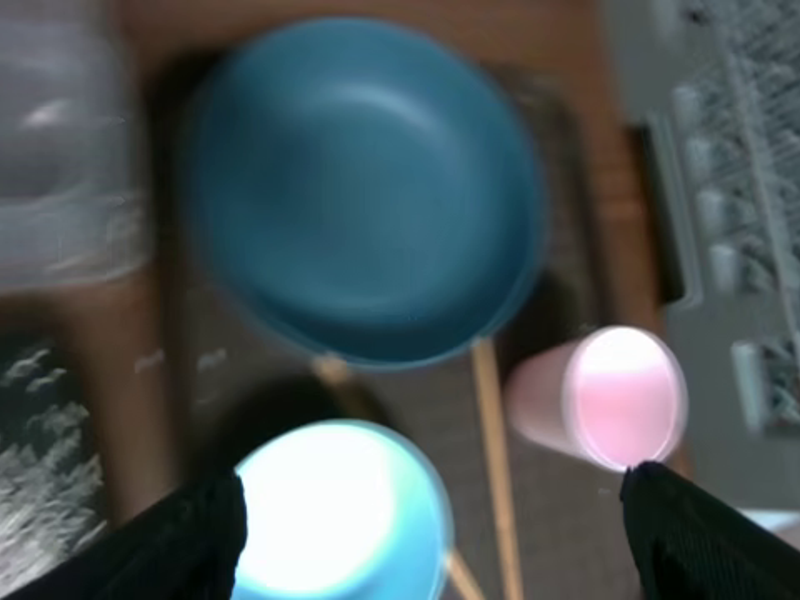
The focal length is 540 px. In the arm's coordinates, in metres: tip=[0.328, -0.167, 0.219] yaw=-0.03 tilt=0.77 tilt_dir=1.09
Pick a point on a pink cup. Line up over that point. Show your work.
Pink cup: at (595, 394)
Where the gripper would land: (278, 447)
Gap right in the picture ≈ 0.172 m
Gap up in the picture ≈ 0.029 m
Picture right, in the arm's axes = (cos(yaw), sin(yaw)) = (cos(-0.03), sin(-0.03)) = (1.000, -0.030)
Picture up, in the arm's axes = (-sin(yaw), cos(yaw)) = (0.030, 1.000)
Move = gap right * picture right + gap up * picture up = 0.172 * (1.000, -0.030) + 0.029 * (0.030, 1.000) = (0.173, 0.024) m
New position = tip + move = (0.328, -0.167) + (0.173, 0.024) = (0.501, -0.143) m
Distance to move = sqrt(0.173^2 + 0.024^2) = 0.175 m
Lined up before the move (within 0.02 m)? 0.175 >= 0.02, so no
